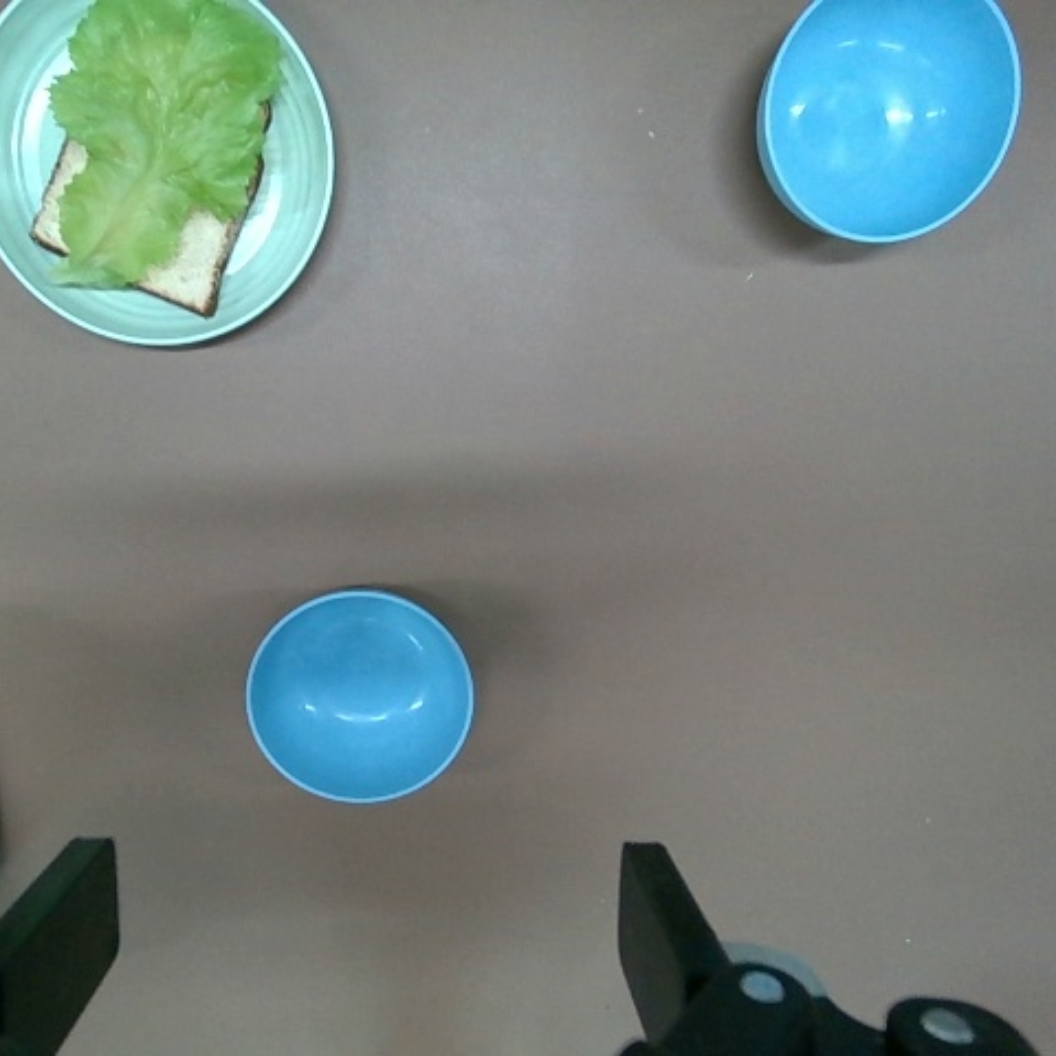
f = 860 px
Question: What is the distance between the camera and the blue bowl at (x=359, y=702)? [metres] Digits only.
Answer: 0.556

Question: the blue bowl at (x=359, y=702) how wide
[metres] Digits only.
Answer: 0.136

